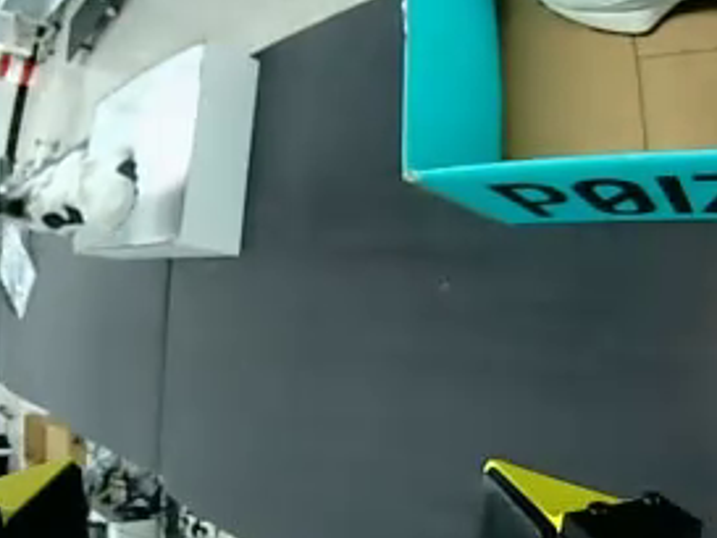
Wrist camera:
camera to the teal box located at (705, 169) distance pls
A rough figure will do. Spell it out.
two hundred seventy millimetres
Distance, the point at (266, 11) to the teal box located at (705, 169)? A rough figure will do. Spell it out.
two thousand one hundred sixty-four millimetres
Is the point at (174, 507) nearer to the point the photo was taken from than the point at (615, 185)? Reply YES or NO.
NO
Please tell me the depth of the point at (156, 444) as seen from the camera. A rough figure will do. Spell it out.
eight hundred forty-six millimetres
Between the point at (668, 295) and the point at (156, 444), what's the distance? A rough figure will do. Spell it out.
seven hundred eighty-three millimetres
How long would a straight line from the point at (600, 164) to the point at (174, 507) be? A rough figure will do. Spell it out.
two thousand one hundred seventy-nine millimetres
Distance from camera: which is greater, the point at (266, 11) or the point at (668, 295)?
the point at (266, 11)
